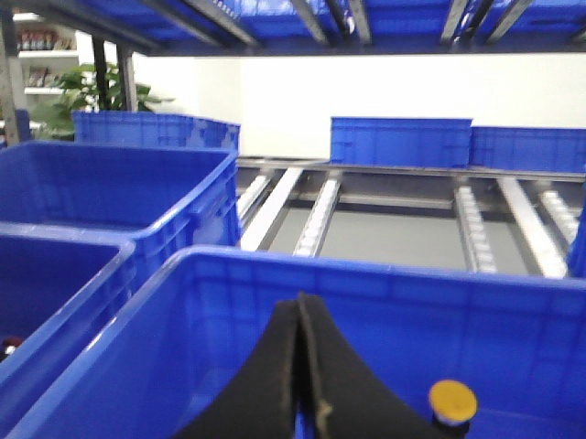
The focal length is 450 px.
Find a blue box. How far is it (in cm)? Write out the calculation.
Pixel: (379, 142)
Opposite edges: (332, 142), (469, 143)
Size in the image = √((469 - 332)² + (143 - 142)²) = 137 px
True size ≈ 41.8 cm
Distance from the camera = focal length × true size / size in the image = 450 × 41.8 / 137 = 137.3 cm
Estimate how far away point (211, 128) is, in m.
1.78
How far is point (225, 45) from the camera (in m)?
2.06
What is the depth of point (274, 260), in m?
0.44
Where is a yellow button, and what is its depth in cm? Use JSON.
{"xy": [452, 400], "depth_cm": 38.2}
